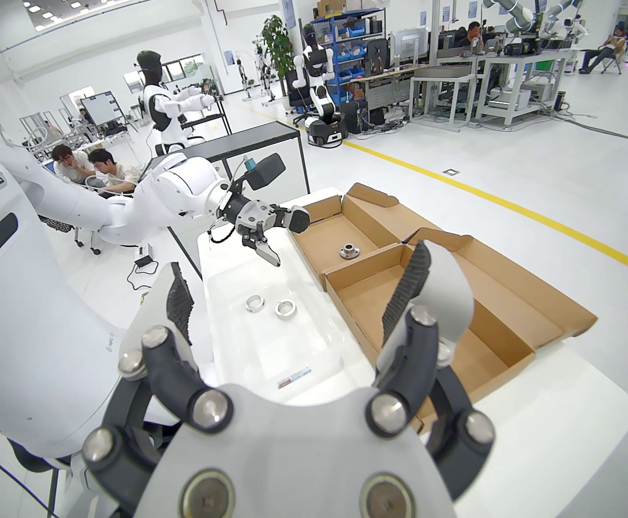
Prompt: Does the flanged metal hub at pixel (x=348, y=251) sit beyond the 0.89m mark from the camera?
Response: No

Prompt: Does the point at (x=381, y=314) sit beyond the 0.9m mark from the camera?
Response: No

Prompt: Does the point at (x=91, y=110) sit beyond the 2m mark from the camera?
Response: Yes

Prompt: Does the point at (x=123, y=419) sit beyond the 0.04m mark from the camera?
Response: Yes

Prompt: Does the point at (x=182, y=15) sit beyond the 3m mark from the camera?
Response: Yes

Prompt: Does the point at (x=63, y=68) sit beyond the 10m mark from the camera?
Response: No

